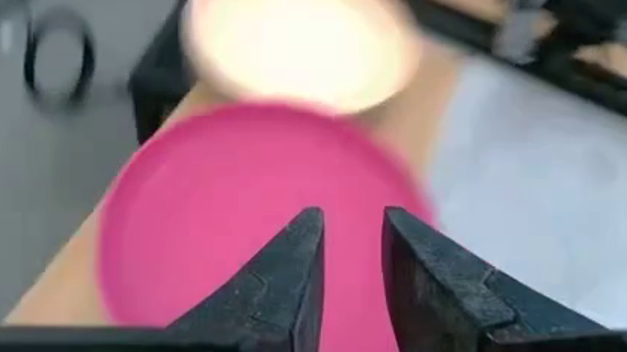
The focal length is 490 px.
[request] what's the forward distance to the pink plate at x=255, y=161 from the fingertips along the gripper's axis
In cm, please.
[reply] 18.6 centimetres
[request] Left or right of the gripper: the pink plate?
[reply] Left
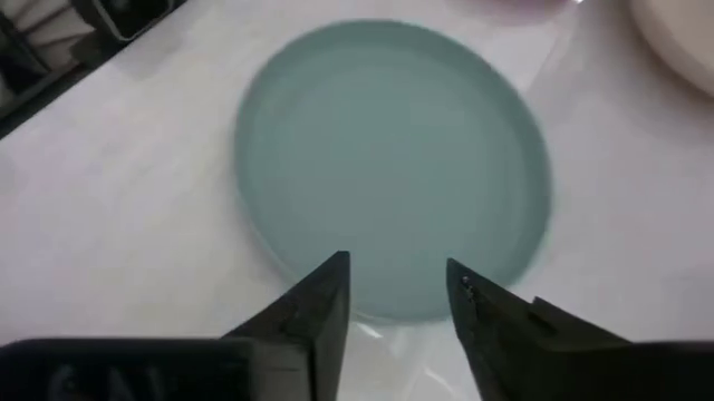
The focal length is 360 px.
[request] what's the forward distance to the grey-green plate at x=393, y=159 from the fingertips along the gripper's axis
In cm, please.
[reply] 12.2 centimetres
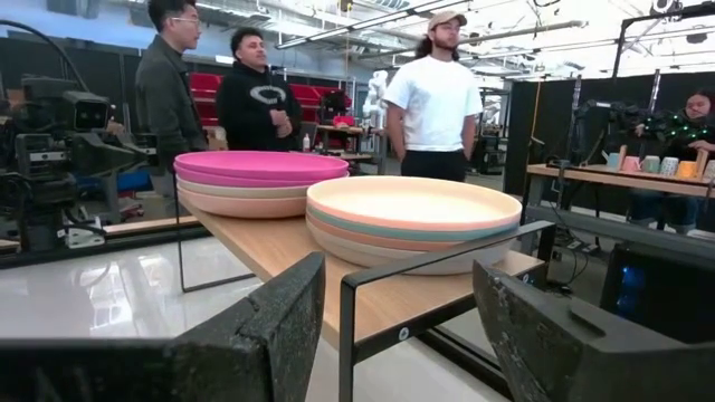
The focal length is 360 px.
[request] what's the forward distance to the magenta plate at x=199, y=178 from the fingertips along the gripper's axis
In cm, please.
[reply] 23.5 centimetres
